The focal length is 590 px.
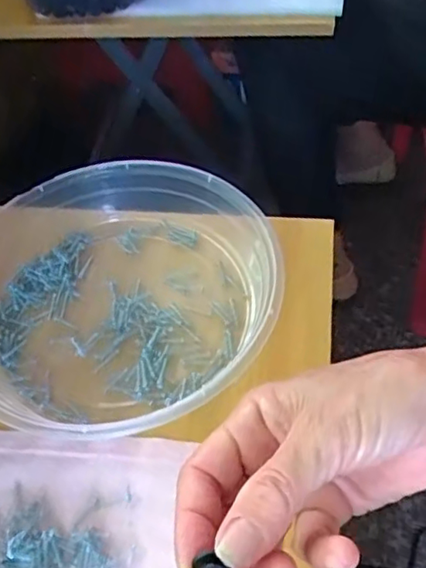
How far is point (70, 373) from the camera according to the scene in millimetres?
353

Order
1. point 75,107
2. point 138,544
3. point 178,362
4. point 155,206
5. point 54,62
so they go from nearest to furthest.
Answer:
point 138,544 < point 178,362 < point 155,206 < point 54,62 < point 75,107

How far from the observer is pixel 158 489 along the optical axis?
0.308 meters

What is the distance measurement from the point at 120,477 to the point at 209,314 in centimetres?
11.4

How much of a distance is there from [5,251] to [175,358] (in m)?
0.142

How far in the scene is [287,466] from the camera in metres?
0.212

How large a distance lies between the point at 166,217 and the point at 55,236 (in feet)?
0.270

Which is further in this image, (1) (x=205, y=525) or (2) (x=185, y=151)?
(2) (x=185, y=151)

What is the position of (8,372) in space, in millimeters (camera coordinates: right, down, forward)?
(-125, 55, 354)

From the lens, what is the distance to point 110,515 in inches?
11.89

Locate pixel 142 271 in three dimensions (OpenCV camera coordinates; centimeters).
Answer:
(-4.8, -0.8, 40.0)

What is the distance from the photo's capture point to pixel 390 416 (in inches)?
8.82

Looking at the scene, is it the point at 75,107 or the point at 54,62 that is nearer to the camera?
the point at 54,62

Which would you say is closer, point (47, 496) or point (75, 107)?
point (47, 496)

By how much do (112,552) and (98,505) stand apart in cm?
2.5

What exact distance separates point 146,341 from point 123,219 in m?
0.109

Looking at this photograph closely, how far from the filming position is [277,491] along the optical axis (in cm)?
20.6

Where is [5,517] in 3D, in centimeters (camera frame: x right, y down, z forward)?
(-10.9, 12.3, 30.2)

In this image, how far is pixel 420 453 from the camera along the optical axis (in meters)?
0.235

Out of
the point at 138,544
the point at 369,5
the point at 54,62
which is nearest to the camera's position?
the point at 138,544

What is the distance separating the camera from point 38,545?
0.938 feet

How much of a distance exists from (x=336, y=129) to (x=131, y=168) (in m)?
0.741

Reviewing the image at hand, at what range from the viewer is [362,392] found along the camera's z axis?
22.9cm
